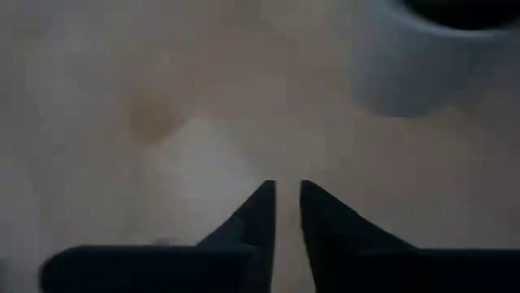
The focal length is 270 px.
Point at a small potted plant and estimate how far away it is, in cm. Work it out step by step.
Location: (426, 41)
Edge pixels: (352, 58), (496, 58)
Apparent size = 496 - 352 = 144 px
Real size ≈ 8.9 cm
Distance from the camera = focal length * real size / apparent size = 270 * 8.9 / 144 = 16.7 cm
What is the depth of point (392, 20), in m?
0.184
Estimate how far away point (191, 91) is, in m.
0.186
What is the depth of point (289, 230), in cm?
14.7
